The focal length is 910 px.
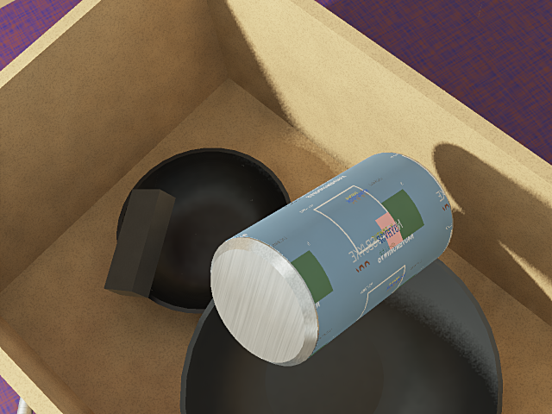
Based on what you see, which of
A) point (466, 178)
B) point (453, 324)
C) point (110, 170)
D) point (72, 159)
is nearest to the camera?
point (466, 178)

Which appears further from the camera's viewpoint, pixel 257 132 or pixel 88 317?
pixel 257 132

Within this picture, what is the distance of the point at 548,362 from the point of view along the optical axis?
579 millimetres

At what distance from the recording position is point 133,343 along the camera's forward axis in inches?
24.19

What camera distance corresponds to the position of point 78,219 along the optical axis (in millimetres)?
658

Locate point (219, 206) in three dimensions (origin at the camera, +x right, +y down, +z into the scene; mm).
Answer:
(-40, 0, 646)

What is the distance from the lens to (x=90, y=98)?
0.580 meters

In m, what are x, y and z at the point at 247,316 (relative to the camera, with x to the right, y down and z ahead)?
(-0.013, 0.051, 0.423)

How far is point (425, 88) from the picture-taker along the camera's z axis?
0.480 meters

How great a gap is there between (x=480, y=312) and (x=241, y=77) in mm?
259

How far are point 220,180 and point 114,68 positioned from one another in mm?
117

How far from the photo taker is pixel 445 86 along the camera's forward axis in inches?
26.55

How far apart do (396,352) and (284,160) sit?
0.552ft

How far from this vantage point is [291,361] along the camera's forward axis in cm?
41.6

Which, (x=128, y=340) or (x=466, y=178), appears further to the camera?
(x=128, y=340)

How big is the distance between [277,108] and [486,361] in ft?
0.794

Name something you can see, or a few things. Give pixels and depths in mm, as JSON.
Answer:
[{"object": "can", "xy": [329, 257], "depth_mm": 408}]

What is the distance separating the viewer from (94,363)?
2.007ft
